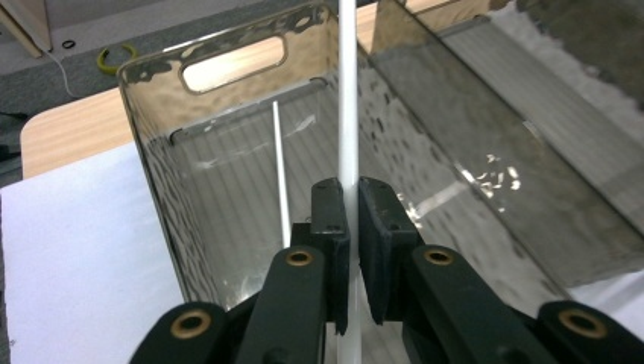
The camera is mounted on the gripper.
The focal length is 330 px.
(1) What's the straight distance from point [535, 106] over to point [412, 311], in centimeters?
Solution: 30.0 cm
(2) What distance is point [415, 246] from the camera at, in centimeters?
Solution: 7.5 cm
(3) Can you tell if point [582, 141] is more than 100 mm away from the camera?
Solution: yes
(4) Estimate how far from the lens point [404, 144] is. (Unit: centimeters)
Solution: 22.0 cm
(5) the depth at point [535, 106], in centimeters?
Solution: 29.6 cm
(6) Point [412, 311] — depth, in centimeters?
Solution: 7.1 cm
